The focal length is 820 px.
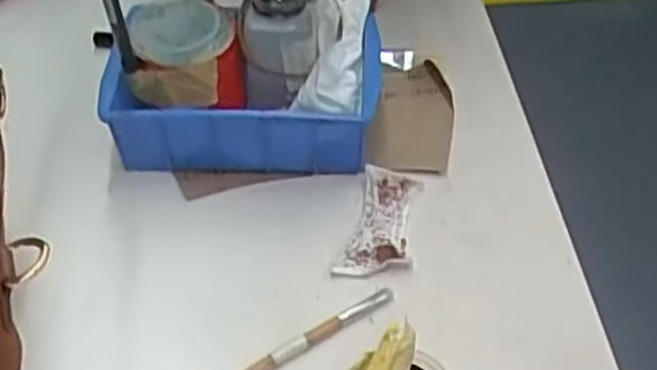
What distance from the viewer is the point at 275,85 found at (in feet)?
2.165

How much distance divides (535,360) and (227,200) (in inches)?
10.08

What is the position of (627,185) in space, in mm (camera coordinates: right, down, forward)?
(172, 0, 463)

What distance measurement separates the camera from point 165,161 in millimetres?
646

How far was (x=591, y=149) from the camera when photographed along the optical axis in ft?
1.388

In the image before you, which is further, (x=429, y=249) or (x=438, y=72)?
(x=438, y=72)

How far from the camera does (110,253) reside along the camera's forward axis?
58.6 cm

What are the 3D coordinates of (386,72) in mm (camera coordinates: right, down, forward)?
(50, -96, 707)

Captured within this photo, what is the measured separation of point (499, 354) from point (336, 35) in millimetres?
283

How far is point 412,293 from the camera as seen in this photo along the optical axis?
0.546 metres

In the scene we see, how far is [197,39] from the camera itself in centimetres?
67.2

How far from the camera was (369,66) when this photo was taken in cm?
65.4

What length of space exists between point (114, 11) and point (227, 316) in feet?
0.721

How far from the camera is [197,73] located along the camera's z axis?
63.8cm

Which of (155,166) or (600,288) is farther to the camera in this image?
(155,166)

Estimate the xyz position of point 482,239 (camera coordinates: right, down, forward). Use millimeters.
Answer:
(109, 39, 577)

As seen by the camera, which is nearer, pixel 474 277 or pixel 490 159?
pixel 474 277

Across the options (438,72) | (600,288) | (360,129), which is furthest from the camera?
(438,72)

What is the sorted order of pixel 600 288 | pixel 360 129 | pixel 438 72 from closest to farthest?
pixel 600 288
pixel 360 129
pixel 438 72

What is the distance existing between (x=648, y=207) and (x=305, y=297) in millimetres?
237

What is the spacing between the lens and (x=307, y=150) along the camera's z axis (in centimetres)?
62.3

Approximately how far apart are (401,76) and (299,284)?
0.720 feet
